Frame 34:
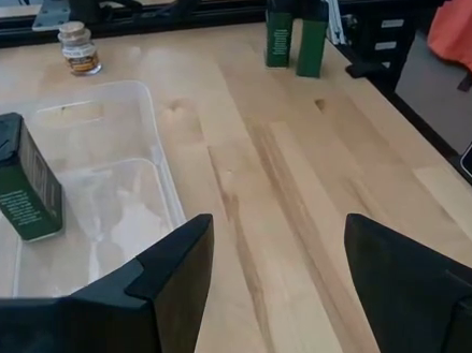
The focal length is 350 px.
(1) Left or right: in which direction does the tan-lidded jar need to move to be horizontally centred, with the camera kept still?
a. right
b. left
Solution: a.
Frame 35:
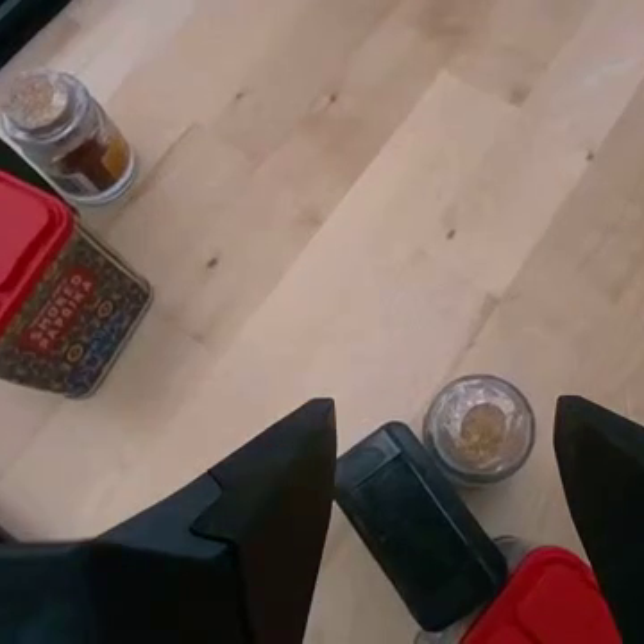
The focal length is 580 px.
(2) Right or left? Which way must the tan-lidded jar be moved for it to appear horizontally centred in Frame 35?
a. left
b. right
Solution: a.
